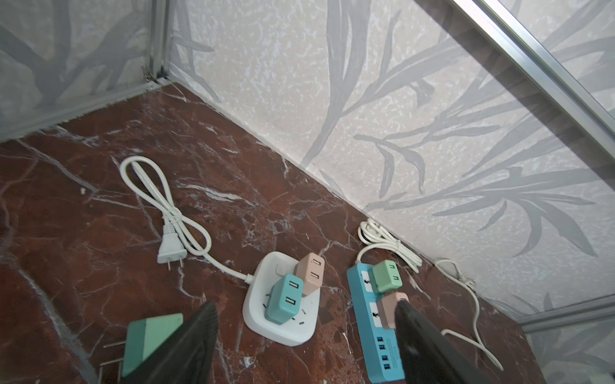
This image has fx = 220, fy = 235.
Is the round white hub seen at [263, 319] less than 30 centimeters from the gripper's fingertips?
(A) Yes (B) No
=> (A) Yes
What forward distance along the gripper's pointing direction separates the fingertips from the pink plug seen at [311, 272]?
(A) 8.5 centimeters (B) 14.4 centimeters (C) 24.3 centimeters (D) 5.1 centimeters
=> (B) 14.4 centimeters
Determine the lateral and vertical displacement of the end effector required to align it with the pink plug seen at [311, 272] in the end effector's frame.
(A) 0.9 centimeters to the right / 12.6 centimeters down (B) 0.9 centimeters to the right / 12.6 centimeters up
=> (A) 0.9 centimeters to the right / 12.6 centimeters down
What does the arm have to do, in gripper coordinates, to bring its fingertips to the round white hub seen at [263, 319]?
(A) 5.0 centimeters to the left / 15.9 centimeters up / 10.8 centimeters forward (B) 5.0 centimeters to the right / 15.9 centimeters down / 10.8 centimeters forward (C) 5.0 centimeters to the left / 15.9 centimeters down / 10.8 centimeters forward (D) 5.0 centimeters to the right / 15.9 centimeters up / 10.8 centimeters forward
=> (C) 5.0 centimeters to the left / 15.9 centimeters down / 10.8 centimeters forward
